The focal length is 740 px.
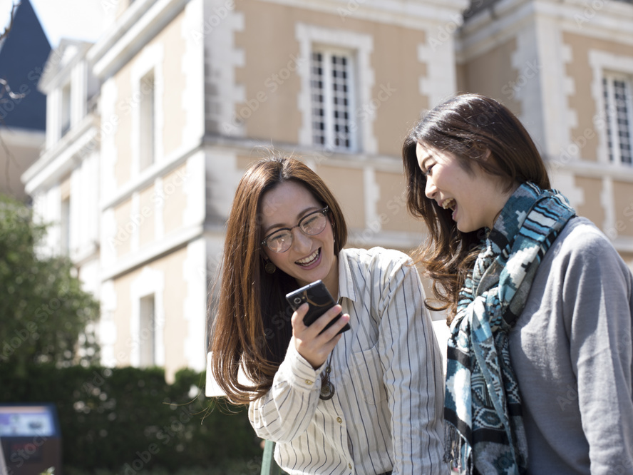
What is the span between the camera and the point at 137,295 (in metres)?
12.7

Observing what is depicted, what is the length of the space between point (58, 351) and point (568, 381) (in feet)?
37.2

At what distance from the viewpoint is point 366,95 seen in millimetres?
12155

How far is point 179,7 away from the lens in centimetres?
1198

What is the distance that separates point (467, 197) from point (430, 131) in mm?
246

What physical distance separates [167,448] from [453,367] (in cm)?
870

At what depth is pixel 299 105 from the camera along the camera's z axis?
38.1 ft

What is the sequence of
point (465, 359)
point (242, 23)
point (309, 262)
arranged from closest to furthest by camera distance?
point (465, 359) → point (309, 262) → point (242, 23)

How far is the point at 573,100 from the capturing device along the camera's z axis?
43.9ft

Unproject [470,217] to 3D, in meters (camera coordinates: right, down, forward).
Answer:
(0.47, -0.06, 2.29)

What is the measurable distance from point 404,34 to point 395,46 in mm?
323

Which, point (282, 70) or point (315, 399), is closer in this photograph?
point (315, 399)

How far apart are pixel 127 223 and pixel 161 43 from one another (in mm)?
3198

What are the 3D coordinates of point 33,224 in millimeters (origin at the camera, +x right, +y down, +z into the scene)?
(-4965, -231, 12878)

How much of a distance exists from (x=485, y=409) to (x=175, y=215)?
9847mm

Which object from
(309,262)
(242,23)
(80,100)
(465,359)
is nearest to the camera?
(465,359)

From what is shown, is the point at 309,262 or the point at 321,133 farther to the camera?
the point at 321,133

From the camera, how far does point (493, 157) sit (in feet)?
7.32

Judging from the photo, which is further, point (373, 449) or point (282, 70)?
point (282, 70)

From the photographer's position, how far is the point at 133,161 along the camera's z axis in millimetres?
13201

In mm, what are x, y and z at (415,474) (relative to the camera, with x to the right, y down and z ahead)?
(302, 720, 2251)

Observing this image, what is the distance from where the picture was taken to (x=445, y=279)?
2.55 meters

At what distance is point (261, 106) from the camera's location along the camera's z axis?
1136cm
